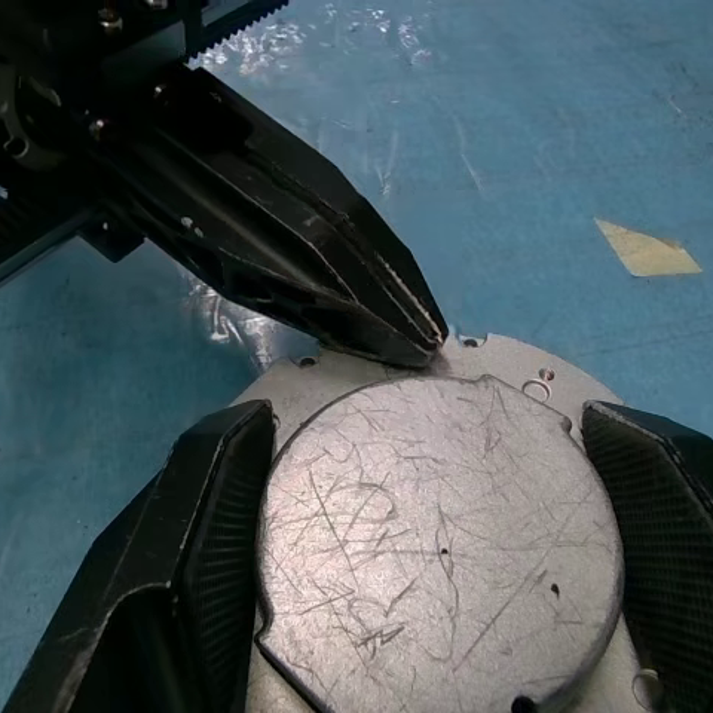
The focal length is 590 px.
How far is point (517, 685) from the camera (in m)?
0.070
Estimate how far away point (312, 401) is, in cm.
10.5
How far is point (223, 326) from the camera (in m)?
0.168
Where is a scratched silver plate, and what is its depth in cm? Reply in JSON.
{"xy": [441, 542], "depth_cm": 8.1}
